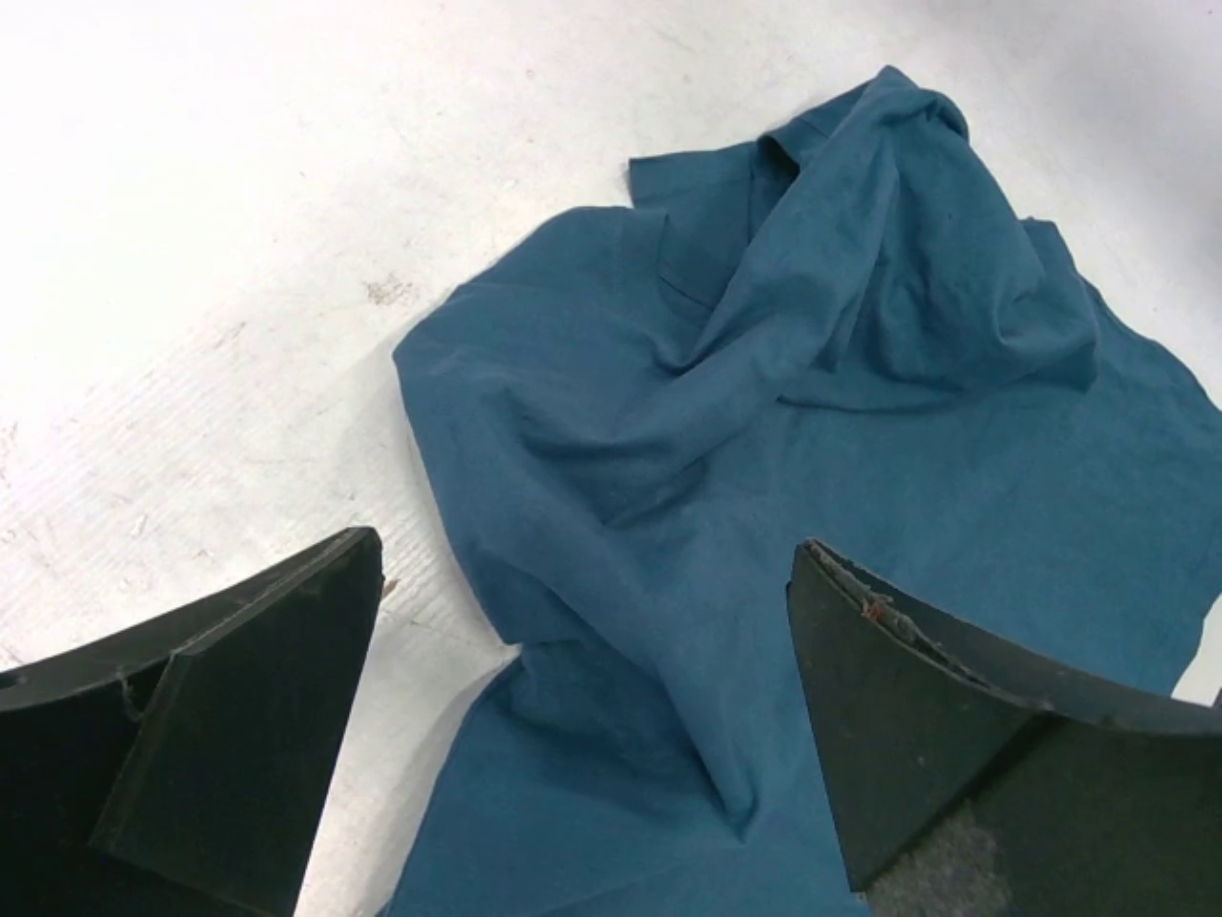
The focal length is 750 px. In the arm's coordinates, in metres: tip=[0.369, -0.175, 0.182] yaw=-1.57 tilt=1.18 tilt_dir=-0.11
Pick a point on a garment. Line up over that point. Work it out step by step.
Garment: at (821, 339)
Where the gripper would land: (510, 607)
Offset right in the picture: about 0.110 m
Offset up in the picture: about 0.102 m
Picture right, in the arm's axes = (cos(yaw), sin(yaw)) = (cos(-1.57), sin(-1.57)) = (0.001, -1.000)
Picture up, in the arm's axes = (-sin(yaw), cos(yaw)) = (1.000, 0.001)
Move = offset right * picture right + offset up * picture up = 0.110 * (0.001, -1.000) + 0.102 * (1.000, 0.001) = (0.102, -0.110) m
Goal = tip + move = (0.369, -0.175) + (0.102, -0.110) = (0.471, -0.285) m
Length of the move = sqrt(0.102^2 + (-0.110)^2) = 0.150 m
Lined up already (within 0.02 m)? 0.150 >= 0.02, so no
